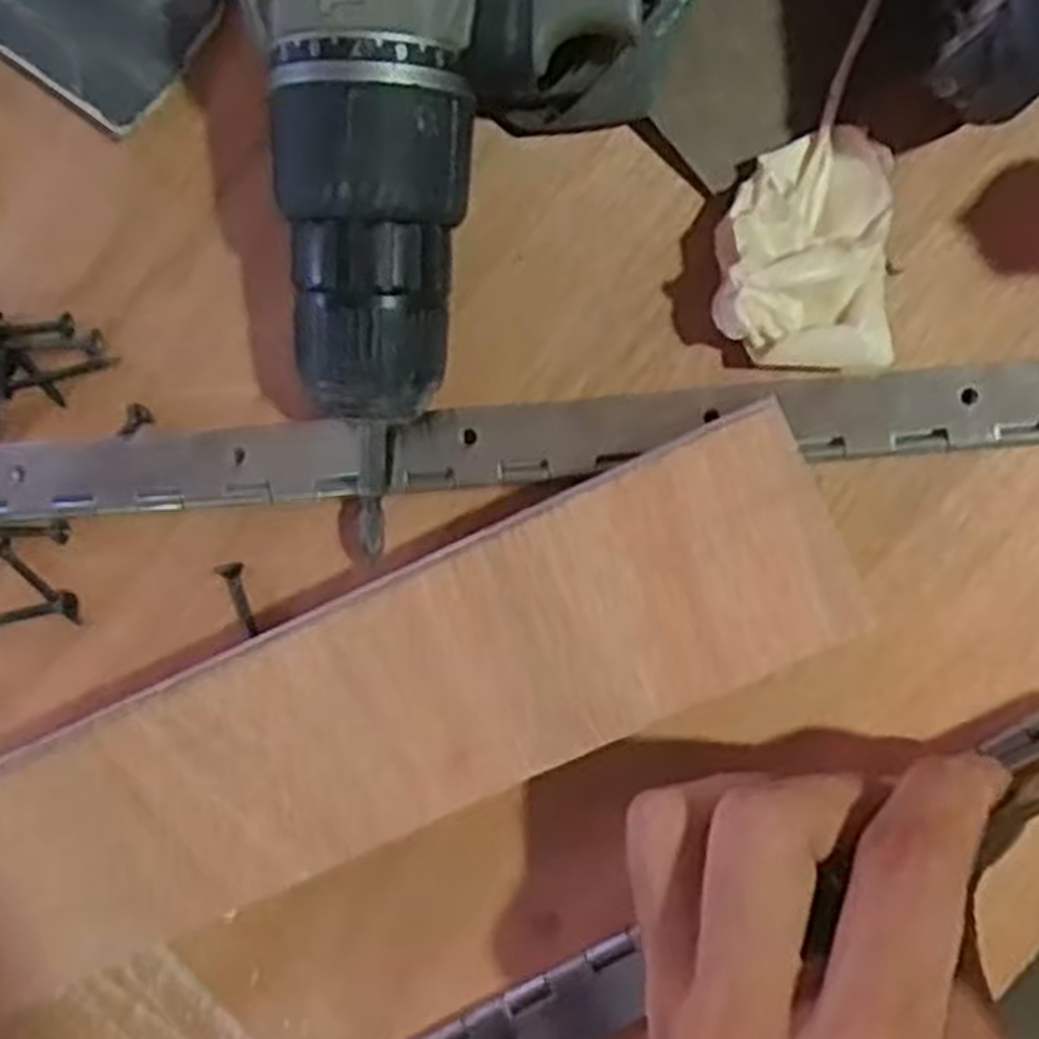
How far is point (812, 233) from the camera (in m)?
0.266
